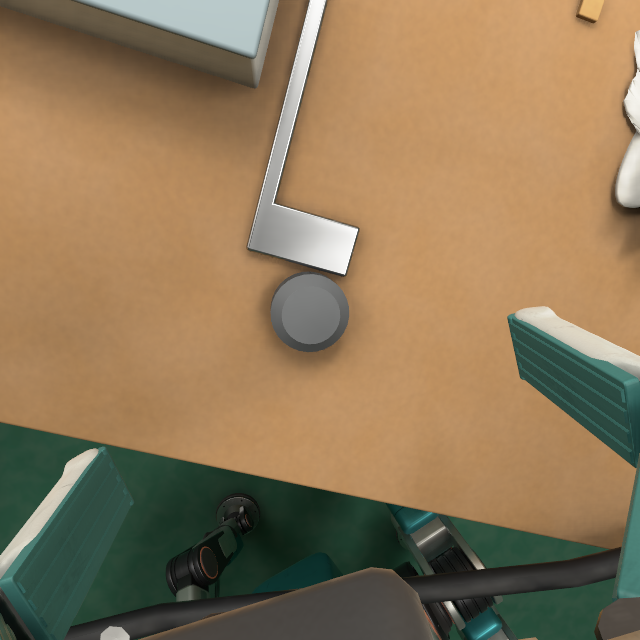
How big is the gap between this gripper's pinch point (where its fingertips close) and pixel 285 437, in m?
0.14

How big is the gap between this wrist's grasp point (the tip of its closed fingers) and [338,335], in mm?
104

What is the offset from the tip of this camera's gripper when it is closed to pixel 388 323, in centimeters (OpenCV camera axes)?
(4.3, -2.9, 12.4)

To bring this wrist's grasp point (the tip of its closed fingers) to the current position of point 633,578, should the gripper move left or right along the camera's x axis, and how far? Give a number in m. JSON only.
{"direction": "right", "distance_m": 0.045}

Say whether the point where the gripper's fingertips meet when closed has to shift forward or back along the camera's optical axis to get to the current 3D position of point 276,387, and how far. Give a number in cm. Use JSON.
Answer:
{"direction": "forward", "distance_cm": 12.4}

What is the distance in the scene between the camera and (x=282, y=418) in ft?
0.98

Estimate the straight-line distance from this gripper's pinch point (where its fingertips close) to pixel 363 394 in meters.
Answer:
0.13

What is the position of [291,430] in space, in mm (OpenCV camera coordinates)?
(-18, 68, 300)

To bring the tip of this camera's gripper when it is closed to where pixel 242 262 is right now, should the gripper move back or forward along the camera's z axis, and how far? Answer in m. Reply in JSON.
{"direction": "forward", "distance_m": 0.108}

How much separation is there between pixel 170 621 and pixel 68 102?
30.4 centimetres

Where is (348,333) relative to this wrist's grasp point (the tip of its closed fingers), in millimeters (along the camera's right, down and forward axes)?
(19, -23, 122)

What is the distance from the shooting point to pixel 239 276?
0.28m

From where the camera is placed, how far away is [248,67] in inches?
9.03

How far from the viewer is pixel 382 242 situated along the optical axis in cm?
28.4

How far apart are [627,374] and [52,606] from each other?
15.0 cm

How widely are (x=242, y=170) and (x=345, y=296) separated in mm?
90

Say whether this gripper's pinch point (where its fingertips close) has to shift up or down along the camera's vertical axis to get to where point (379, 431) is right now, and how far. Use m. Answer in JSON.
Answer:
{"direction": "down", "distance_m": 0.039}

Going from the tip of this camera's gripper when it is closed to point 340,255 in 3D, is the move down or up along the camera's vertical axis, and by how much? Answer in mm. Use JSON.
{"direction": "up", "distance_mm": 69}

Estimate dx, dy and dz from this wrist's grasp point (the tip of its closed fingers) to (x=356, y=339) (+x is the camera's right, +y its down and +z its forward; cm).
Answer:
(2.4, -2.0, 12.3)

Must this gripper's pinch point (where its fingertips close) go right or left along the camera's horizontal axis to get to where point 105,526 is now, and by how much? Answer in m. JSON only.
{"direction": "left", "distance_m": 0.066}
